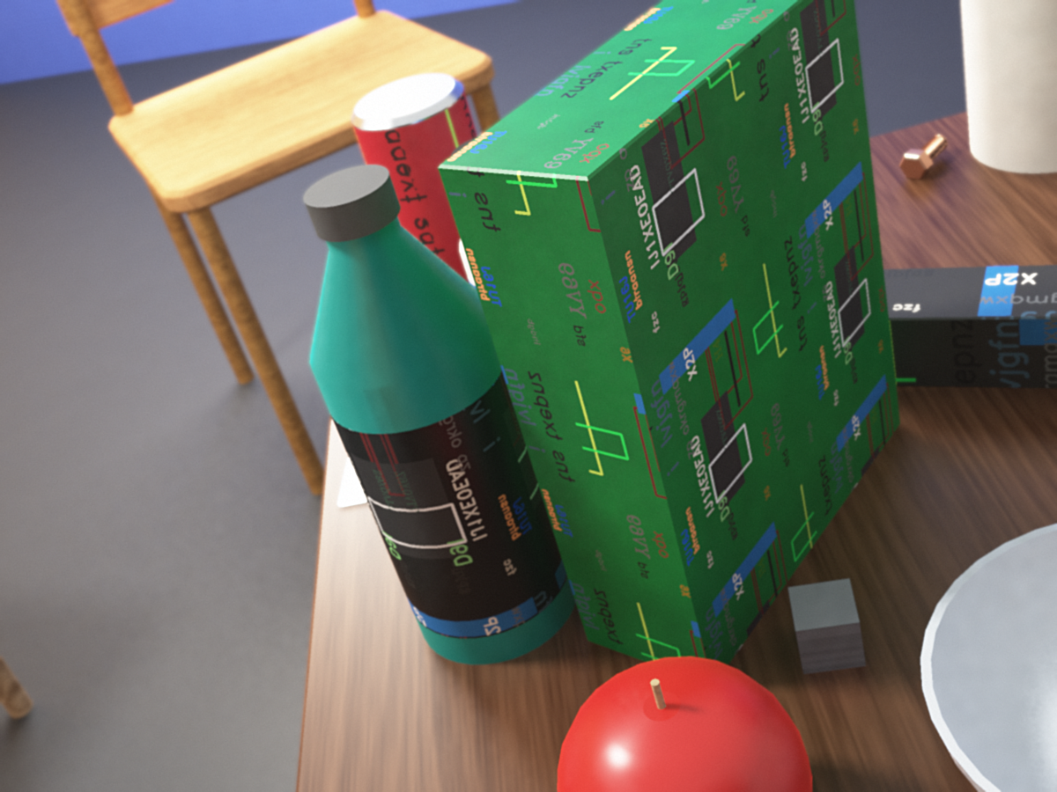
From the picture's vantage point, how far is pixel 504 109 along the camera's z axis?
2696mm

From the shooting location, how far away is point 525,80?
9.224ft

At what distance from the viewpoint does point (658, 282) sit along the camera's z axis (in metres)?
0.38

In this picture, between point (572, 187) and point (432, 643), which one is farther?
point (432, 643)

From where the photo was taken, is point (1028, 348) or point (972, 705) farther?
point (1028, 348)

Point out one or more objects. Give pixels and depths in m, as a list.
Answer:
- bolt [922, 158]: 0.721 m
- cube [827, 627]: 0.437 m

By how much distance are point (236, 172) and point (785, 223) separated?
1118 mm

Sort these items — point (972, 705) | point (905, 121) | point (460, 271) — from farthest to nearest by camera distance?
point (905, 121), point (460, 271), point (972, 705)

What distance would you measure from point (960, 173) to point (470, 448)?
417 millimetres

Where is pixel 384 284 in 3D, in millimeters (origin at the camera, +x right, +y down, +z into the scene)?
(-48, -37, 418)

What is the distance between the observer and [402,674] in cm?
50.3

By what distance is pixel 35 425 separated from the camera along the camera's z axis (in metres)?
2.05

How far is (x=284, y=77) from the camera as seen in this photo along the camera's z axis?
5.578 feet

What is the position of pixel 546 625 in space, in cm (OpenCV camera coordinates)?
(0.7, 9.1, 49.4)

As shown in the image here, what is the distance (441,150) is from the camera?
0.69 meters

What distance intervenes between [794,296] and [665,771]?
0.602 ft

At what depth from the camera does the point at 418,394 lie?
1.391 ft

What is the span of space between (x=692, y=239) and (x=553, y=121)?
5.7 centimetres
